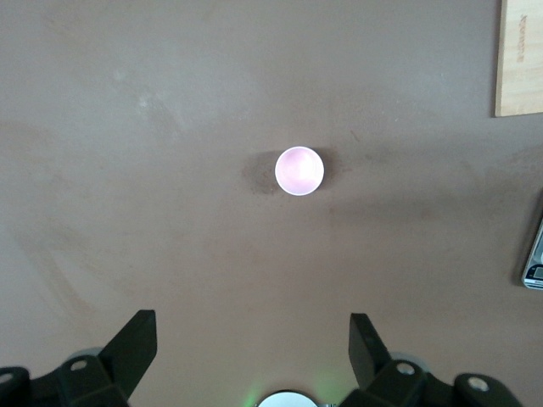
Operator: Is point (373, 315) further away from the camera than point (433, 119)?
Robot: yes
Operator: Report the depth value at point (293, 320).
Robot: approx. 26.8 inches
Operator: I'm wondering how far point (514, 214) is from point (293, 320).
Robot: approx. 18.6 inches
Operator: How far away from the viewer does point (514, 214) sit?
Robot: approx. 24.2 inches
